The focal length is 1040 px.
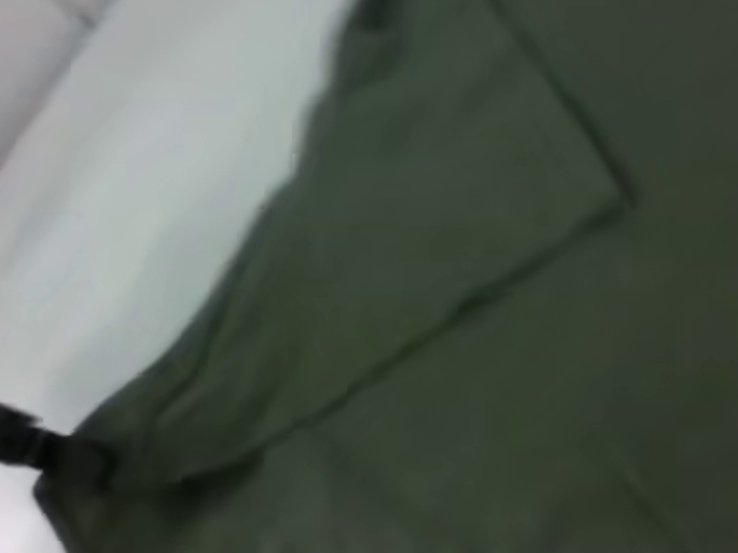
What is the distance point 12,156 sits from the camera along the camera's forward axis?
833mm

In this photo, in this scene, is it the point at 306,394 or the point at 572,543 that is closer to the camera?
the point at 572,543

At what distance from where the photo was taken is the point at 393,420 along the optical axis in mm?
411

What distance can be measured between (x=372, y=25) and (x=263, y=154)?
0.092 meters

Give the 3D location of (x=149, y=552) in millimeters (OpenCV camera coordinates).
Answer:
(-99, 124, 469)

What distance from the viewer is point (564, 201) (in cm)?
40.7

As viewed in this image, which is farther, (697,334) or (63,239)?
(63,239)

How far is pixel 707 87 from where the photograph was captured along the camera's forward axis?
391mm

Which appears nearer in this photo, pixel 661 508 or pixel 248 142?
pixel 661 508

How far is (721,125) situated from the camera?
1.238 feet

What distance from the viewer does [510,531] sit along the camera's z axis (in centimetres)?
35.0

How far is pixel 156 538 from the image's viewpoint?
1.545 ft

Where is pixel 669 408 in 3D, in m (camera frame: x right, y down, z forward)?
(0.095, 0.042, 0.333)

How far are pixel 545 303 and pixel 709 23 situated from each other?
0.127 m

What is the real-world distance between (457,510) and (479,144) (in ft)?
0.548

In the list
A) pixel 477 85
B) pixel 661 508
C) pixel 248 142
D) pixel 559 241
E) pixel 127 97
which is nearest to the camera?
pixel 661 508

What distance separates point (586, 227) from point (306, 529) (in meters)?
0.160

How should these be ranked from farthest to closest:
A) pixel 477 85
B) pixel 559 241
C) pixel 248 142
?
pixel 248 142
pixel 477 85
pixel 559 241

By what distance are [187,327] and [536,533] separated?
0.819 ft

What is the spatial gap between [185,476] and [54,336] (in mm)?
205

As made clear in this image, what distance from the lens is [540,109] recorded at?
44.3cm

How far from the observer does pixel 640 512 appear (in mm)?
322

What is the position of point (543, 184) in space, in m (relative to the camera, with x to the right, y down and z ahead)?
(0.070, -0.037, 0.419)
